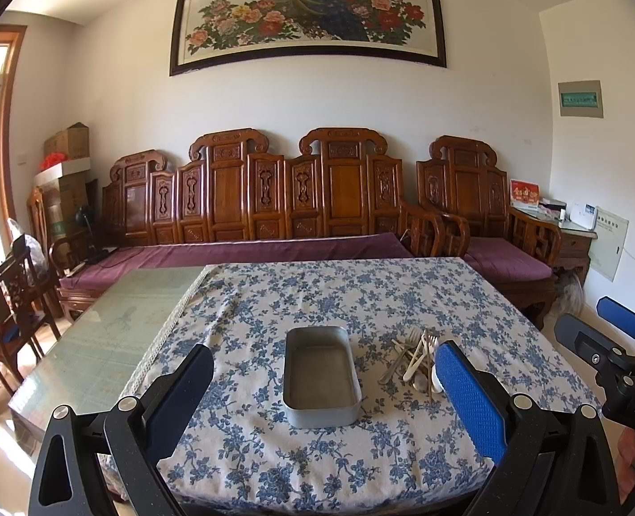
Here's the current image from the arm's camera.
### Depth-wise, the spot at (x=266, y=90) or the spot at (x=202, y=448): which comes first?
spot at (x=202, y=448)

### Give an estimate of the distance between the spot at (x=485, y=441) and the spot at (x=456, y=374). (Unit: meters) Leave out the unit.
0.03

### Camera-to-spot at (x=240, y=201) range? (Unit: meters) Leave out the unit.
1.59

